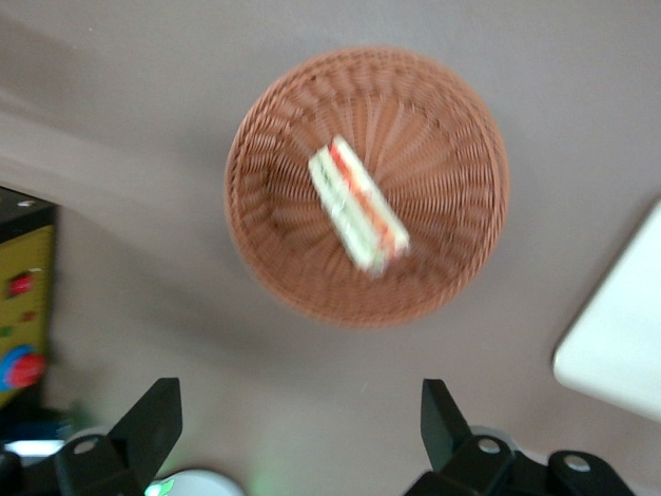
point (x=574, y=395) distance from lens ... 0.55 m.
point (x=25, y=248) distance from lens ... 0.46 m.
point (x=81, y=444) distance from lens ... 0.10 m.
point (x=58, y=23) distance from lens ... 0.44 m.
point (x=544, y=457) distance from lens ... 0.59 m.
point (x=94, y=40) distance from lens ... 0.44 m.
